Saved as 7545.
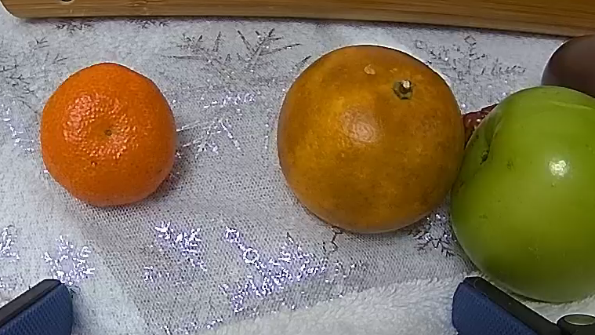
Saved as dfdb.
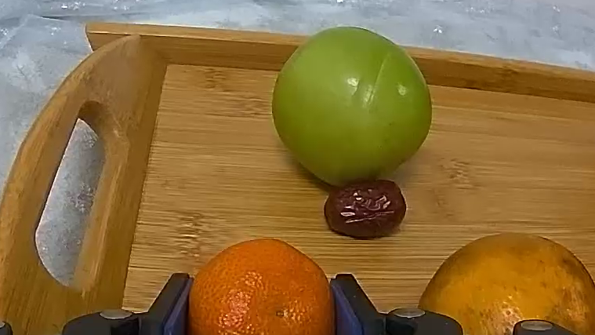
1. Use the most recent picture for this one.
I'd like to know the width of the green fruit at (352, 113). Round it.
Roughly 6 centimetres.
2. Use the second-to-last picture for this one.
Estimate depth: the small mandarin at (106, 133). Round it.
The small mandarin at (106, 133) sits about 16 centimetres away.
